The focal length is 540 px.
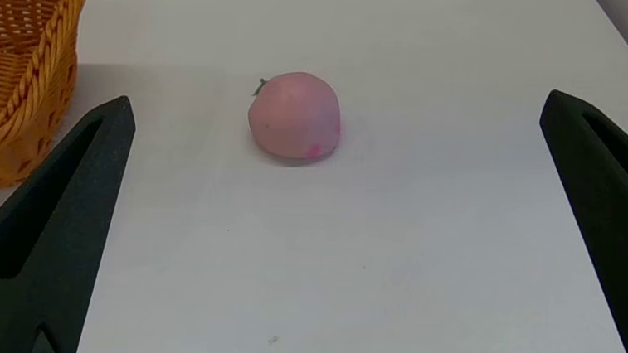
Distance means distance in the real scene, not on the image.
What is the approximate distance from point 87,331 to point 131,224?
0.215 feet

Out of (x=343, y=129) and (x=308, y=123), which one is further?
(x=343, y=129)

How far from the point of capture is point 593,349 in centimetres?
26.9

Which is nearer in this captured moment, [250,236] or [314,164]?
[250,236]

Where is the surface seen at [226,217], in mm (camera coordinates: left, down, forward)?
(52, 24, 316)

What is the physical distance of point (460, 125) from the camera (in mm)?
372

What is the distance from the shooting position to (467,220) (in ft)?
1.045

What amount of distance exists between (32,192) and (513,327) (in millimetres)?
247

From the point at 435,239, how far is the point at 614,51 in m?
0.253

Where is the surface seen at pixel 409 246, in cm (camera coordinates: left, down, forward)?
(-5.3, 3.8, 30.5)

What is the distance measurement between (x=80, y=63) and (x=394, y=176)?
26.5cm

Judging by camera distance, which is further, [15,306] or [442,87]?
[442,87]

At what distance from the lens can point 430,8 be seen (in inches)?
18.67

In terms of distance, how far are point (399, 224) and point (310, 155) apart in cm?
7.0

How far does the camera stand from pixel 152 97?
38.8 centimetres

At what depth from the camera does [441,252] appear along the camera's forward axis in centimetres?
30.3

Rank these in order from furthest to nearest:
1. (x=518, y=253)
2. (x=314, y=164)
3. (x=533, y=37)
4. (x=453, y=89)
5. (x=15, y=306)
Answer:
(x=533, y=37), (x=453, y=89), (x=314, y=164), (x=518, y=253), (x=15, y=306)

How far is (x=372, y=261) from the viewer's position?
0.298 m

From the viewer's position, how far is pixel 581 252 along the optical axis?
306 millimetres

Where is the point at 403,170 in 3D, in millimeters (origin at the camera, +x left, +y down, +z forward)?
(-56, -5, 343)

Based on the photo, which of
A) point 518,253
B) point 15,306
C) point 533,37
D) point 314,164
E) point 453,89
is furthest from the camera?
point 533,37

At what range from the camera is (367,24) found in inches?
18.00

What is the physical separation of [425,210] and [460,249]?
0.103 feet
